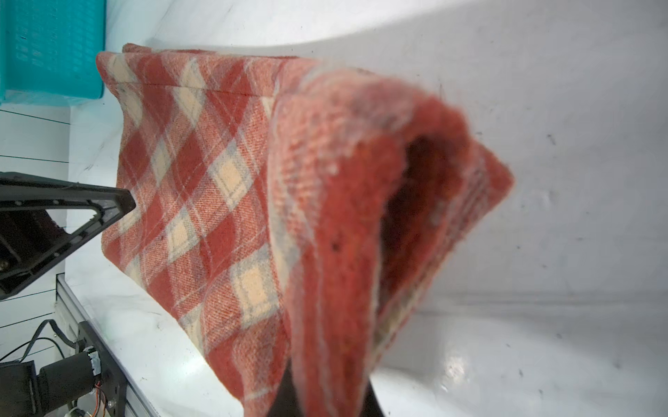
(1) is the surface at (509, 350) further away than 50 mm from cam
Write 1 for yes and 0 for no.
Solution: 1
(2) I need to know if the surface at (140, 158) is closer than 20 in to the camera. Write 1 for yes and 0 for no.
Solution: 1
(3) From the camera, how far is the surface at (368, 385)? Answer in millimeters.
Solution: 68 mm
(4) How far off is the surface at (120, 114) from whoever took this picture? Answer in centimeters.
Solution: 34.7 cm
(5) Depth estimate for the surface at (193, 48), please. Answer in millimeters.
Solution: 240 mm
